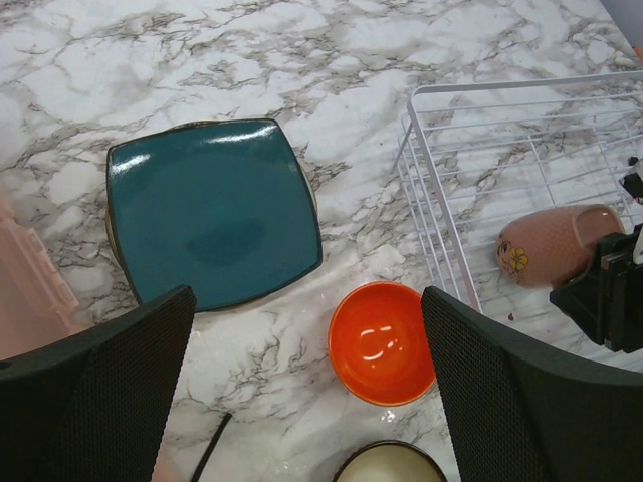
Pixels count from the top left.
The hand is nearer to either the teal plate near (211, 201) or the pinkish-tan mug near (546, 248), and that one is the teal plate.
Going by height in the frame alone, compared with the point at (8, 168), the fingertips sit lower.
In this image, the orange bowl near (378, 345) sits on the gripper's right.
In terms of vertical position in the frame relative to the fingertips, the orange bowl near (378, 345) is further down.
